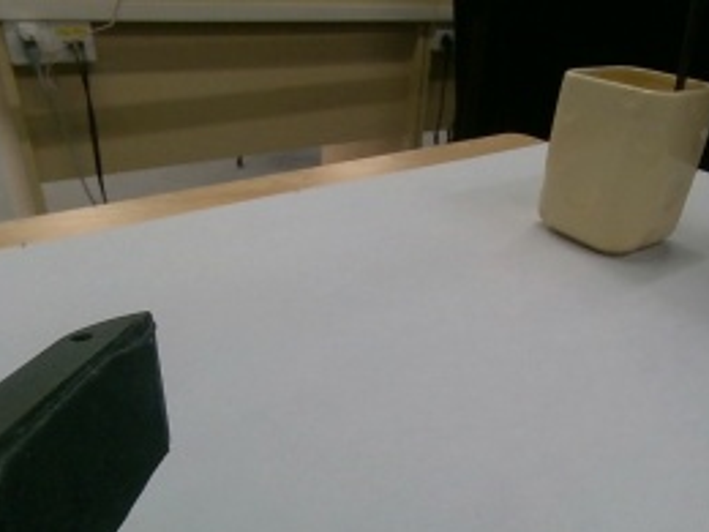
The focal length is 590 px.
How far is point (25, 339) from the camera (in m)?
0.29
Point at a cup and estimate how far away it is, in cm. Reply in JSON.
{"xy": [631, 124], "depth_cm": 36.6}
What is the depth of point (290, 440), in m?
0.24
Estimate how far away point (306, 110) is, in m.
1.76
